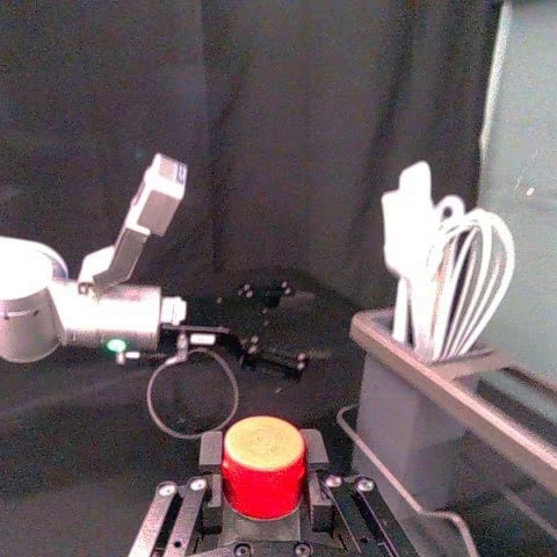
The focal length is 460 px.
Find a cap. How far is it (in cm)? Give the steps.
Location: (265, 474)
Opposite edges: (263, 416), (263, 520)
Size in pixels = 520 - 416 = 104 px
Real size ≈ 2.9 cm
Distance = focal length · real size / size in pixels = 460 · 2.9 / 104 = 12.8 cm
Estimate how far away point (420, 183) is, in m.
0.29
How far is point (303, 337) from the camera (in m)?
0.66
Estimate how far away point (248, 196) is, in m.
0.84
